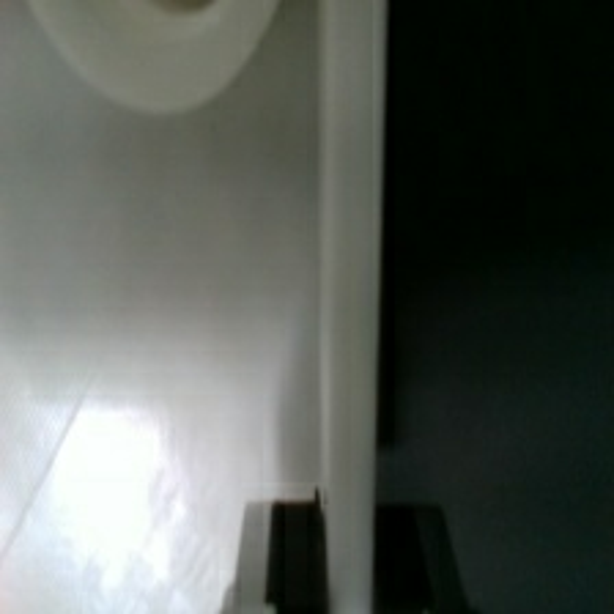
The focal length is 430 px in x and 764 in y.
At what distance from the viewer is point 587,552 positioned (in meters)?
0.119
